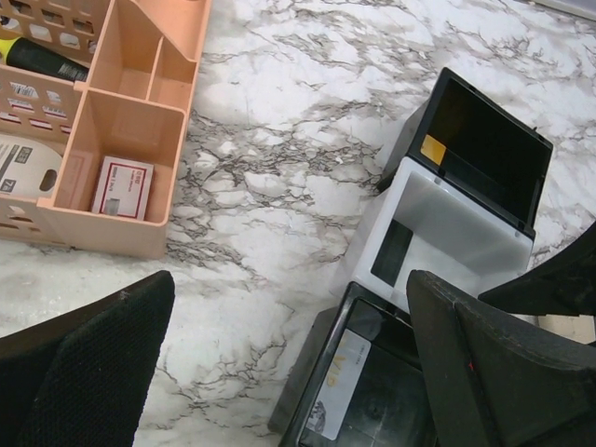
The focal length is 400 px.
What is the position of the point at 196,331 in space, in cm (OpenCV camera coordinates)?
(-7.9, 8.5, 31.6)

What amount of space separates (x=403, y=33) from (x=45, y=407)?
0.53 metres

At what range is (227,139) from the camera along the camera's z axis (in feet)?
1.24

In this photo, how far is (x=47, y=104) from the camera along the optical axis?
0.28 metres

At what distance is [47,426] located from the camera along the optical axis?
0.252 ft

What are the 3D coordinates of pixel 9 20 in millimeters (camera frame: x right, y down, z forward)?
(-230, -162, 328)

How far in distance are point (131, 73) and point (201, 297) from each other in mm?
203

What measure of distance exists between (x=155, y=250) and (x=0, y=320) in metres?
0.11

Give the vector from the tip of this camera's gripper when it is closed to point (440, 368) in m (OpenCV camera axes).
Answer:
(0.043, 0.021, -0.036)

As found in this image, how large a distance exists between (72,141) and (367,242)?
206mm

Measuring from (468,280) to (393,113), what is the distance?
20.0 centimetres

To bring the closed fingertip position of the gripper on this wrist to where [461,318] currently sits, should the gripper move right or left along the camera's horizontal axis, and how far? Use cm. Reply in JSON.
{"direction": "right", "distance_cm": 4.3}

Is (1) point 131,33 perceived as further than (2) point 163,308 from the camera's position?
Yes

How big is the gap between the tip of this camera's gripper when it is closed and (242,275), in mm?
198

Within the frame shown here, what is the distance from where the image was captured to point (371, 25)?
484 millimetres

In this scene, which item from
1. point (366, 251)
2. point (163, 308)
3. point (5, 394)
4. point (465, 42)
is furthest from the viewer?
point (465, 42)

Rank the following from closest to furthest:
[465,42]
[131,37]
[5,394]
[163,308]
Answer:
[5,394]
[163,308]
[131,37]
[465,42]

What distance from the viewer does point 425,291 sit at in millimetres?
129

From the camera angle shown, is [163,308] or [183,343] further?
[183,343]

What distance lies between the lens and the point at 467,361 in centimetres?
9.4

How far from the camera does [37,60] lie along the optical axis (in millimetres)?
319

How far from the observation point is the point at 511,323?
0.09 metres

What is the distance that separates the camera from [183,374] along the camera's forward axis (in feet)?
0.99

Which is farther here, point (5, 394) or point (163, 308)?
point (163, 308)

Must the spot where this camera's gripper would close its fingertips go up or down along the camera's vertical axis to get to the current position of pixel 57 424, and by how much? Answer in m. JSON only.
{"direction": "down", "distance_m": 0.019}

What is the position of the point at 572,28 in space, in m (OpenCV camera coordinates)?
(0.440, -0.313, 0.631)

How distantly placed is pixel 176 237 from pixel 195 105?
0.421 feet
